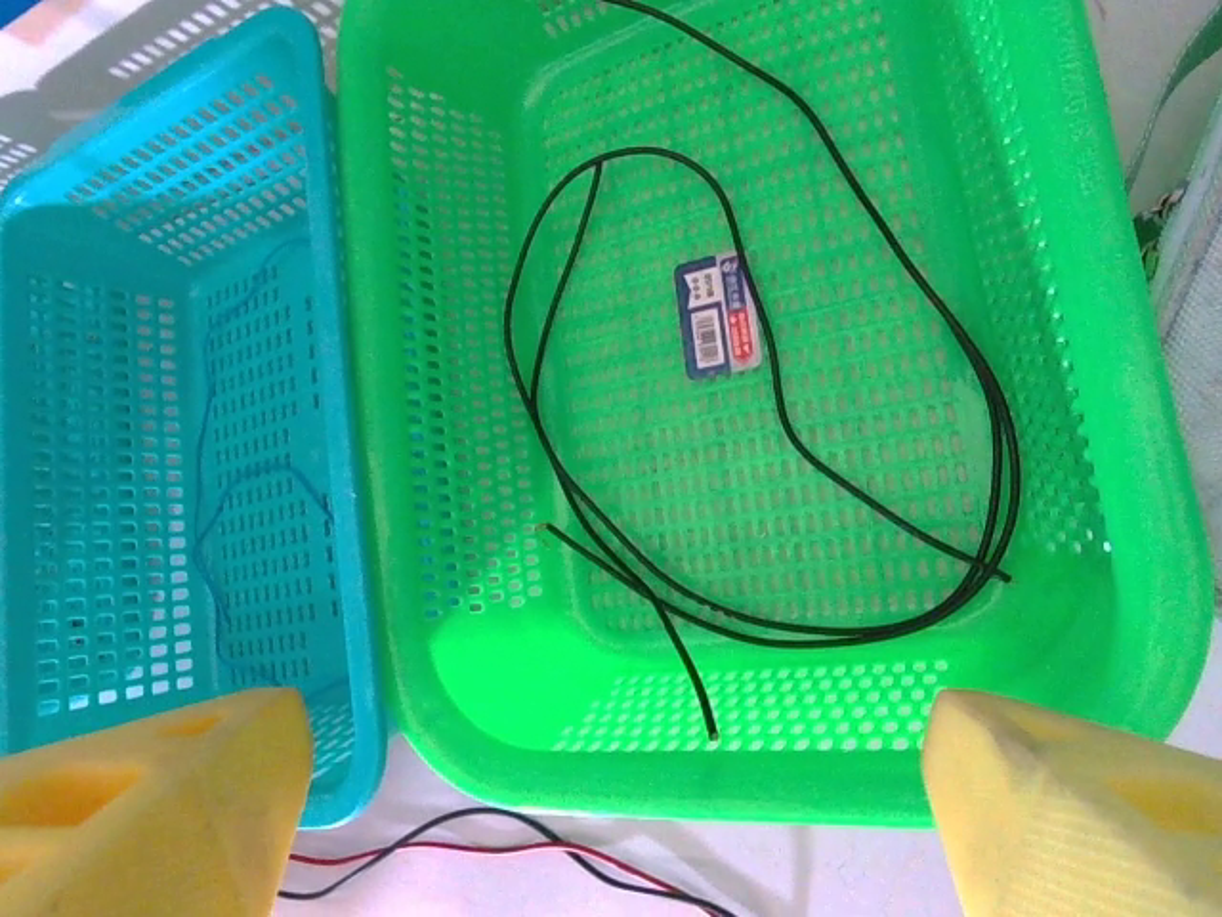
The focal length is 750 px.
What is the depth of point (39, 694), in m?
0.393
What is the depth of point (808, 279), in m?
0.319
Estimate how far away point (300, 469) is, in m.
0.442
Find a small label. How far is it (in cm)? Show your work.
Pixel: (718, 323)
Edges: (708, 256), (726, 373)
Apparent size = √((726 - 708)² + (373 - 256)²) = 118 px
Physical size ≈ 5.5 cm
Distance from the camera = focal length × physical size / apparent size = 750 × 5.5 / 118 = 35.0 cm
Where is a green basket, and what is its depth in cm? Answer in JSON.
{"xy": [541, 686], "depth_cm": 31.1}
